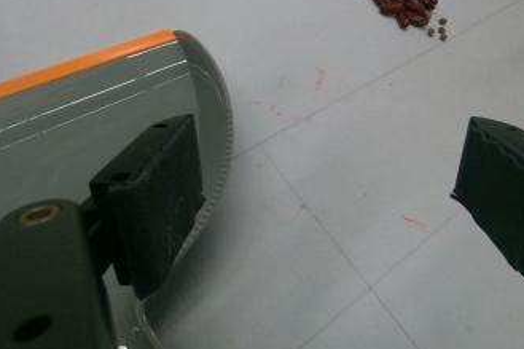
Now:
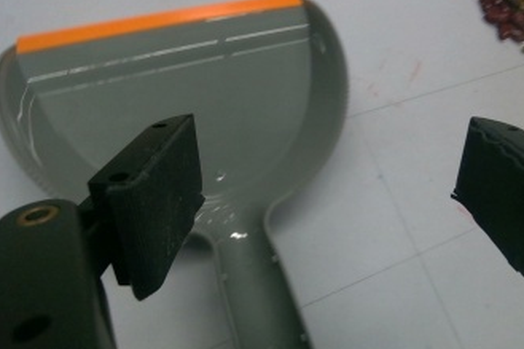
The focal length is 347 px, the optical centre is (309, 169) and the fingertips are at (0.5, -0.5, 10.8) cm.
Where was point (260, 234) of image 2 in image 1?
[140, 333]
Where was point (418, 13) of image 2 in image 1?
[309, 21]
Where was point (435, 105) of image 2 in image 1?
[350, 111]
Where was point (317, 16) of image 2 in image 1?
[193, 49]
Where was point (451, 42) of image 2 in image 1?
[352, 42]
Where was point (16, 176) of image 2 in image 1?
out of view
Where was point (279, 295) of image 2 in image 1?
out of view
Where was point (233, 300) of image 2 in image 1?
out of view
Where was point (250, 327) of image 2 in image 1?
out of view
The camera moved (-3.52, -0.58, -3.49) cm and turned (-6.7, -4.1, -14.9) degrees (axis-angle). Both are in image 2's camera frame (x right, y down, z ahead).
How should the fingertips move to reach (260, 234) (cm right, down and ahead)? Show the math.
In image 1: (140, 333)
Lens distortion: small
Without the rotation = (140, 333) rotated by (6.7, 4.1, 14.9) degrees = (147, 240)
Parallax in x = 147 − 260 = -113 px
Pixels from centre = 147 − 309 = -162 px
Depth = (focal length × move right − pixels from centre × move ahead) ÷ parallax = (347 × (-3.52) − (-162) × (-3.49)) ÷ (-113) = (-1221.44 − 565.38) ÷ (-113) = -1786.82 ÷ (-113) = 15.8 cm
Right of the camera = (x − centre x) × depth ÷ focal length = (260 − 309) × 15.8 ÷ 347 = -2.2 cm
Down from the camera = (y − centre y) × depth ÷ focal length = (234 − 169) × 15.8 ÷ 347 = 3.0 cm
Offset = (right, down, depth) − fingertips = (-2.2, 3.0, 15.8) − (0.5, -0.5, 10.8) = (-2.7, 3.5, 5.0) cm
Would the fingertips close on that exact spot? no
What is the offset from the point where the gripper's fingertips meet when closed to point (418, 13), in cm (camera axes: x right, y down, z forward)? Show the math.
In image 1: (309, 21)
Lens distortion: small
Without the rotation = (309, 21) rotated by (6.7, 4.1, 14.9) degrees = (380, -22)
Parallax in x = 380 − 418 = -38 px
Pixels from centre = 380 − 309 = 71 px
Depth = (focal length × move right − pixels from centre × move ahead) ÷ parallax = (347 × (-3.52) − 71 × (-3.49)) ÷ (-38) = (-1221.44 − (-247.79)) ÷ (-38) = -973.65 ÷ (-38) = 25.6 cm
Right of the camera = (x − centre x) × depth ÷ focal length = (418 − 309) × 25.6 ÷ 347 = 8.0 cm
Down from the camera = (y − centre y) × depth ÷ focal length = (13 − 169) × 25.6 ÷ 347 = -11.5 cm
Offset = (right, down, depth) − fingertips = (8.0, -11.5, 25.6) − (0.5, -0.5, 10.8) = (7.5, -11.0, 14.8) cm
Would the fingertips close on that exact spot? no
